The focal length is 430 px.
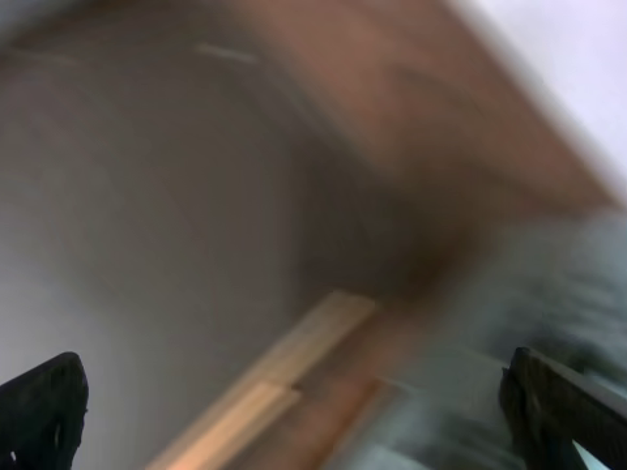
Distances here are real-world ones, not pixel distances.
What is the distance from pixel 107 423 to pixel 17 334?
7.6 cm

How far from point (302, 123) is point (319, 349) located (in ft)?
0.532

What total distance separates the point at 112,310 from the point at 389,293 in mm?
190

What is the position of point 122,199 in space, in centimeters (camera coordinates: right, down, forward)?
(-12.5, -2.3, 26.9)

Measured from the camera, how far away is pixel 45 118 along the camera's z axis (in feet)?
0.857

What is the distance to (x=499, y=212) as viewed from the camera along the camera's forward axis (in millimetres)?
350

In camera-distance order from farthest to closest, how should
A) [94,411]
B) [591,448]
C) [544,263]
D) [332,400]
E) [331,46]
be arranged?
1. [544,263]
2. [331,46]
3. [332,400]
4. [94,411]
5. [591,448]

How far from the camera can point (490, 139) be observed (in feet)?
1.170

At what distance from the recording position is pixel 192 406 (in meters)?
0.266

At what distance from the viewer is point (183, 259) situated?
0.904 feet

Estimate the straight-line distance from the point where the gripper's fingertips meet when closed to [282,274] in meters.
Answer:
0.199

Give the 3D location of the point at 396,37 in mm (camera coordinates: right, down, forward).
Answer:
(66, -159, 344)

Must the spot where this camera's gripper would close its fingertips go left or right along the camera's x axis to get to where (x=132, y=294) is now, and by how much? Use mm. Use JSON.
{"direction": "left", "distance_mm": 109}

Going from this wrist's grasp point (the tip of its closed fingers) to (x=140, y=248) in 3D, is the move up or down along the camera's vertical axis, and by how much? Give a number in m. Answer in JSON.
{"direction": "up", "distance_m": 0.025}

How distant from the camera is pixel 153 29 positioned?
288 millimetres

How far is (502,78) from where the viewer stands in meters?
0.368

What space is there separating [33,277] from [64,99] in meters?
0.116

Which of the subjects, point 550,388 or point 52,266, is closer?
point 550,388

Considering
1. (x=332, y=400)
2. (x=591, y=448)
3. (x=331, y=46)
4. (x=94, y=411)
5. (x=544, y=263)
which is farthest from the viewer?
(x=544, y=263)

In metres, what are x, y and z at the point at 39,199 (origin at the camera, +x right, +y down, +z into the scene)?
(-0.172, -0.023, 0.255)

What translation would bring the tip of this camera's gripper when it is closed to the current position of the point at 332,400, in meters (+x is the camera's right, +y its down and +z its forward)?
(0.019, 0.079, 0.197)

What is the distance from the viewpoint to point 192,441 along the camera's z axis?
0.862 ft

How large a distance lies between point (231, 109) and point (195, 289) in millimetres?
129

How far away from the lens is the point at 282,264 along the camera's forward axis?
29.4cm

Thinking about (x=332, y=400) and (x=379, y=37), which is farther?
(x=379, y=37)

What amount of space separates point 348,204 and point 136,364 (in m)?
0.180

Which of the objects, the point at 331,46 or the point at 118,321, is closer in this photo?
the point at 118,321
